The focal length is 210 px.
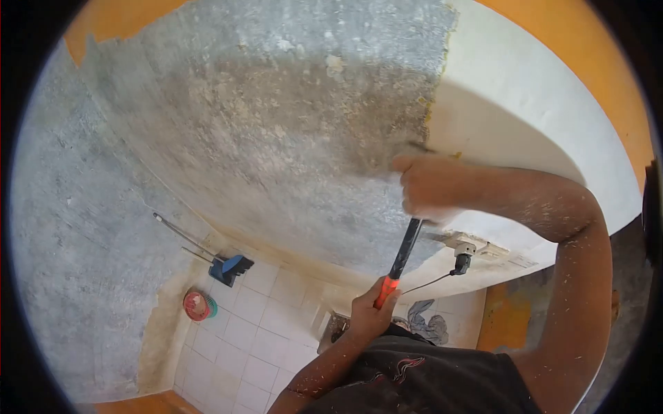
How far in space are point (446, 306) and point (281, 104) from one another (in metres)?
2.100

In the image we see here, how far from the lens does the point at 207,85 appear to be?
25.9 centimetres

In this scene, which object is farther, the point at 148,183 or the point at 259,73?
the point at 148,183

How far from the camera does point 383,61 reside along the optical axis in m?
0.172

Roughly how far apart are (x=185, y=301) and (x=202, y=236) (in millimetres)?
615

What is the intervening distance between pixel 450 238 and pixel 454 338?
1.916 m

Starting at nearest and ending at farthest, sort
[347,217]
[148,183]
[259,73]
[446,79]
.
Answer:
[446,79] < [259,73] < [347,217] < [148,183]

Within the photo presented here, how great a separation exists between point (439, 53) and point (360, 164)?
22.1 cm

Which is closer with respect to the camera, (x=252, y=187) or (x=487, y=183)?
(x=487, y=183)

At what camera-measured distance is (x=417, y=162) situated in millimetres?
242

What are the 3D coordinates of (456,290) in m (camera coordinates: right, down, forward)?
(0.531, 0.336, 0.777)

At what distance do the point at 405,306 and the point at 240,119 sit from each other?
1930mm

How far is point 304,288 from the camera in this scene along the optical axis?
1.779m

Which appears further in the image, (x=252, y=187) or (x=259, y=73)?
(x=252, y=187)

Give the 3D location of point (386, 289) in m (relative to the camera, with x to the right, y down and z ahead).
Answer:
(0.086, 0.127, 0.335)

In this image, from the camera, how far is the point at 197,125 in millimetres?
377

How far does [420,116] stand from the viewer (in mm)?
217

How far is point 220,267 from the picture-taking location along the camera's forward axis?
173.7 cm

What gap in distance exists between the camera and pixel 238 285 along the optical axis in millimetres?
1735

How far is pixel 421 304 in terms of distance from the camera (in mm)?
1743

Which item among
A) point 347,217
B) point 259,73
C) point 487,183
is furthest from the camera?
point 347,217

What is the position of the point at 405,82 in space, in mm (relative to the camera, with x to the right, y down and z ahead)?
(75, -139, 186)

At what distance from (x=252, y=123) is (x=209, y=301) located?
1.862 m
